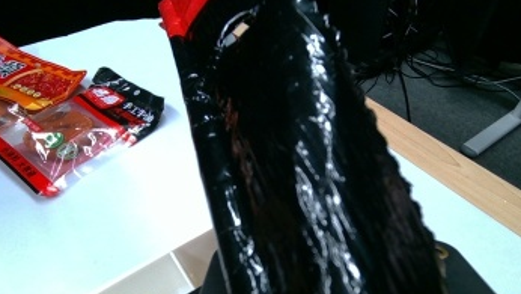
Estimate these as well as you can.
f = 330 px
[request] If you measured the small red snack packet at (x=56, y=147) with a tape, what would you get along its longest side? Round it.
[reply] 15 cm.
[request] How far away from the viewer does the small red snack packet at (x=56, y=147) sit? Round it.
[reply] 31 cm.
